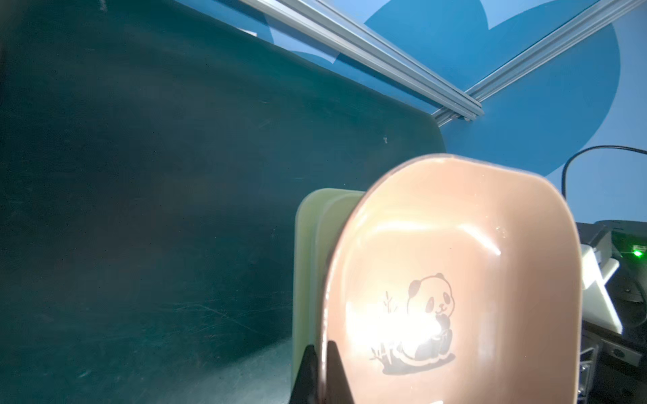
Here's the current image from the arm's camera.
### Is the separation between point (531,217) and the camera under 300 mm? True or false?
true

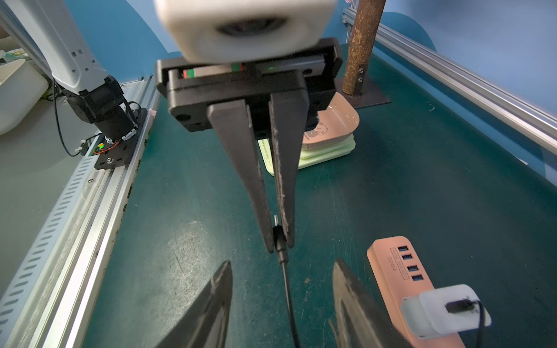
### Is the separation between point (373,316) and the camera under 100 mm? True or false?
true

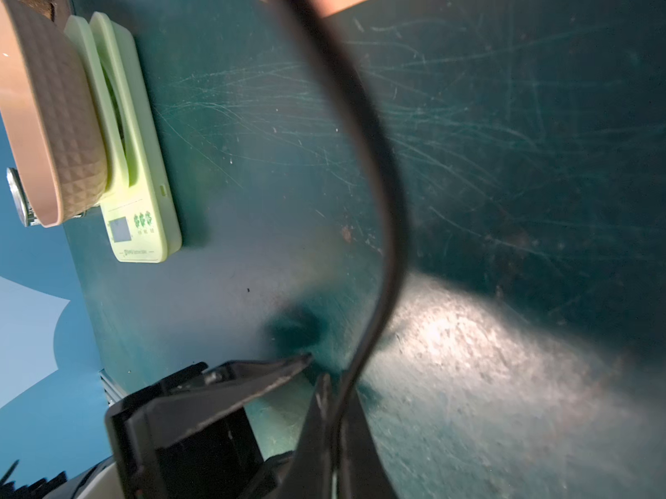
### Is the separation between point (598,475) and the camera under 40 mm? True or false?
false

